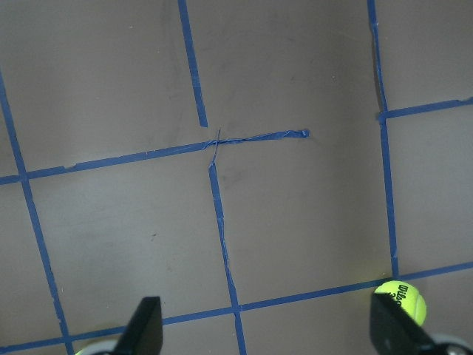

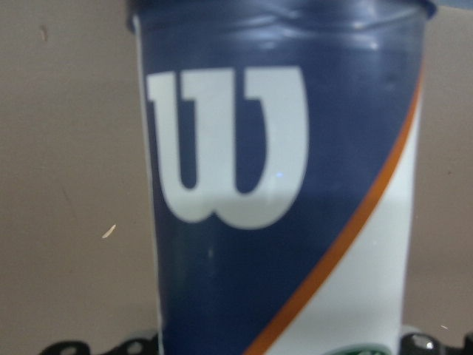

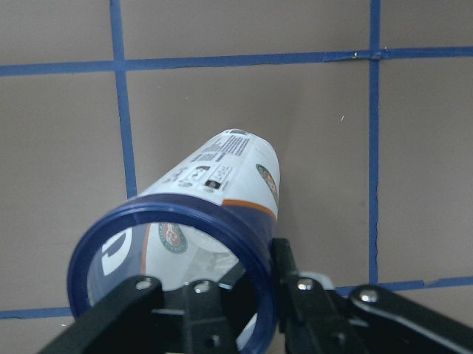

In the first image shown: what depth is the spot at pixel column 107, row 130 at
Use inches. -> 17.4
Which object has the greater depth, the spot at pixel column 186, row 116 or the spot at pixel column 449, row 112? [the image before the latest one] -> spot at pixel column 449, row 112
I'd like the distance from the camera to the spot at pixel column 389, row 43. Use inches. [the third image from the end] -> 17.5
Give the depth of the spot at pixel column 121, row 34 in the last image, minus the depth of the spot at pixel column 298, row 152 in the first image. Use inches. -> -5.6
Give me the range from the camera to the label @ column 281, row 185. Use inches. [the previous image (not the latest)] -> 7.3
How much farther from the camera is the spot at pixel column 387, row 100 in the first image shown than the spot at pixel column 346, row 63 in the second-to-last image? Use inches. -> 10.4
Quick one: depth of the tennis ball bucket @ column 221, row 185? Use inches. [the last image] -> 6.1
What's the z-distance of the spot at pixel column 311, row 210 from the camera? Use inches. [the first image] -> 18.7
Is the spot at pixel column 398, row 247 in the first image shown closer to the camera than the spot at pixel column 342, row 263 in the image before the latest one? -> no
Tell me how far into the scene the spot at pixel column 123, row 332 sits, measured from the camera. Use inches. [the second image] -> 7.5
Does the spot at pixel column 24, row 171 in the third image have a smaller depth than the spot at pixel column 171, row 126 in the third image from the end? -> yes
